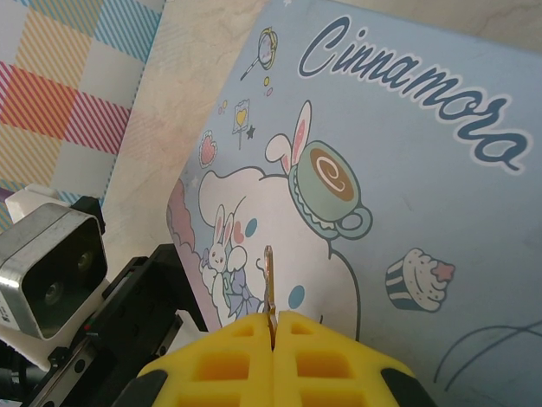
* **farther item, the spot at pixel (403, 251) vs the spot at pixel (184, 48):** The spot at pixel (184, 48).
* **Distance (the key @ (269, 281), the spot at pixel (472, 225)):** 6.1 cm.
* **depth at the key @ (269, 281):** 11.0 cm.
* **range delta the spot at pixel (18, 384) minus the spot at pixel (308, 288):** 7.2 cm.
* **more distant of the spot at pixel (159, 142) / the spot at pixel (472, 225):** The spot at pixel (159, 142).
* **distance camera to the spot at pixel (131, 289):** 18.3 cm.
